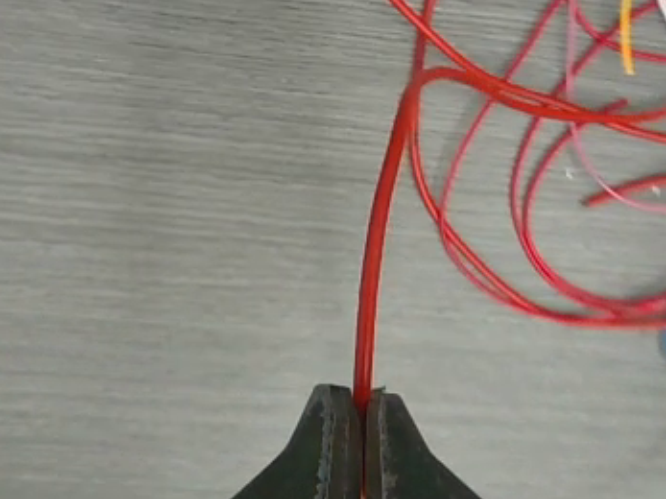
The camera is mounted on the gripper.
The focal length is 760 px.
At what distance from the camera does the spot at (553, 33) appear? [mm] Reply in plain English.
I'd estimate 266 mm.
What depth would a depth sensor at the camera report for the spot at (321, 68)? [mm] Reply in plain English.
265 mm from the camera.
Is the gap between the camera and the spot at (129, 478) smaller than 600 mm? Answer yes or no.
Yes
Say the depth of the spot at (319, 350). [mm] Reply in plain English.
284 mm.
Distance, the spot at (553, 33) to the spot at (321, 68)? [mm] Reply in plain English.
That's roughly 82 mm.
At what distance from the camera does the spot at (469, 114) appear? [mm] Reply in plain English.
270 mm.
